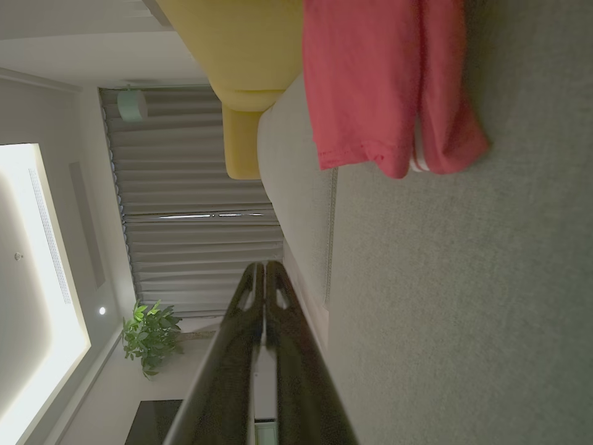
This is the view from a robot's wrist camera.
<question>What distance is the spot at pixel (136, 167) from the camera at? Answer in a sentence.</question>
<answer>Along the camera's viewing axis, the spot at pixel (136, 167) is 3414 millimeters out.</answer>
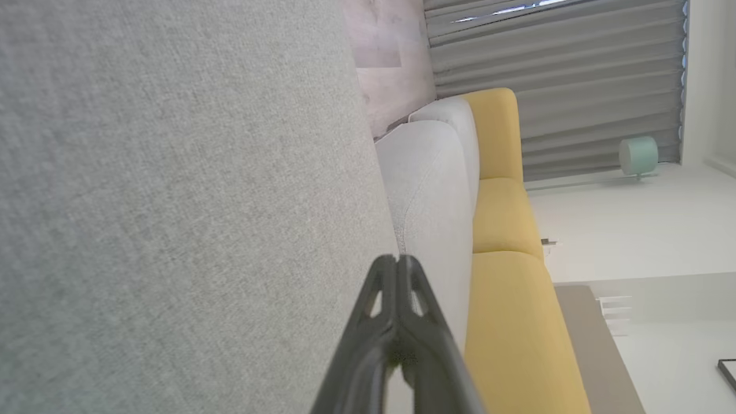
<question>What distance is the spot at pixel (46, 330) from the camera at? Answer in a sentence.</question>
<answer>Along the camera's viewing axis, the spot at pixel (46, 330) is 104 millimeters out.</answer>
